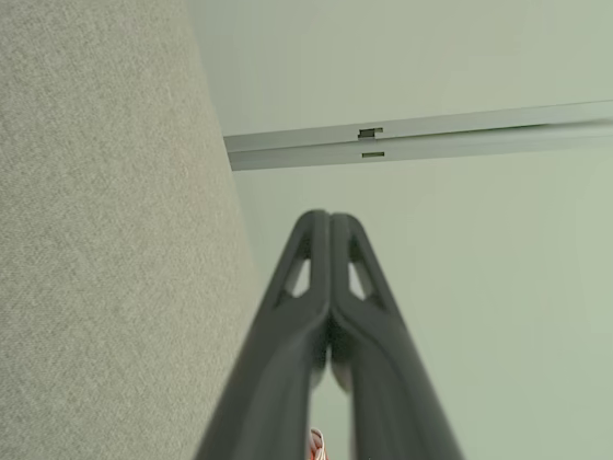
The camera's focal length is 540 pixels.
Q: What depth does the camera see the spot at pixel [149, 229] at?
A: 29.4 cm from the camera.
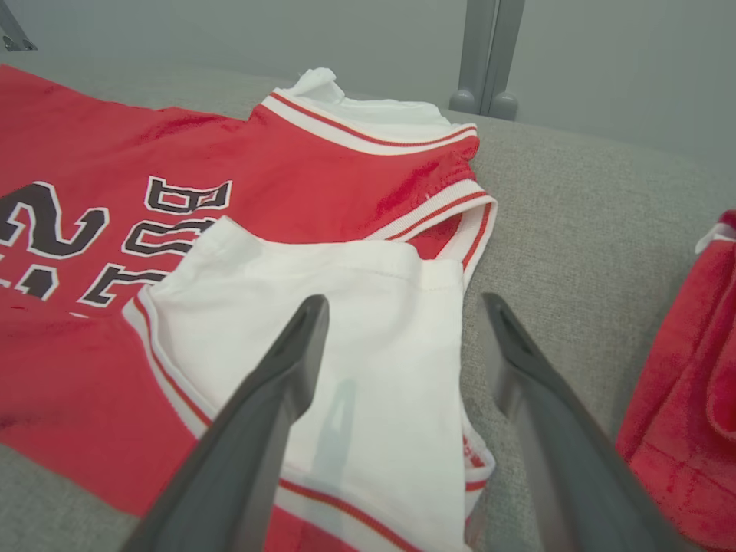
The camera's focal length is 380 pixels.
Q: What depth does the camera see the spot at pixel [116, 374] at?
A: 16.0 cm from the camera.
